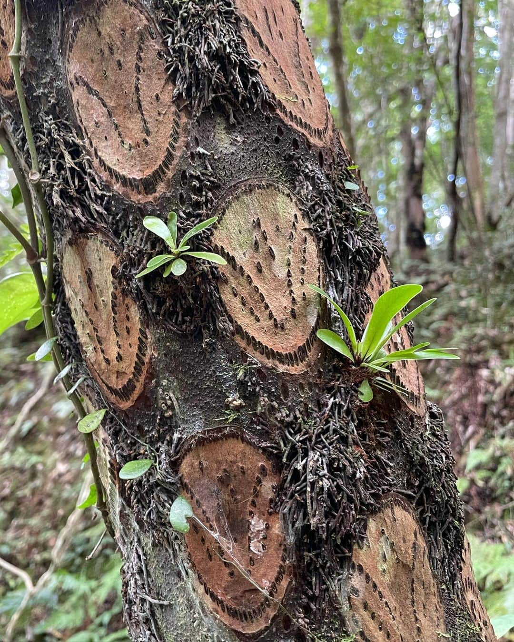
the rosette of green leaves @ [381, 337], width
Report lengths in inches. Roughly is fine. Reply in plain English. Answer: The rosette of green leaves @ [381, 337] has a width of 2 in.
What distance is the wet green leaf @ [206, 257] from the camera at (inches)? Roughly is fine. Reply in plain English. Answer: The wet green leaf @ [206, 257] sits 8 in from the camera.
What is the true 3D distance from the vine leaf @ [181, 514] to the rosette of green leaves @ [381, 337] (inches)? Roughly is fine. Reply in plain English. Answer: Straight-line distance, the vine leaf @ [181, 514] to the rosette of green leaves @ [381, 337]: 4 in.
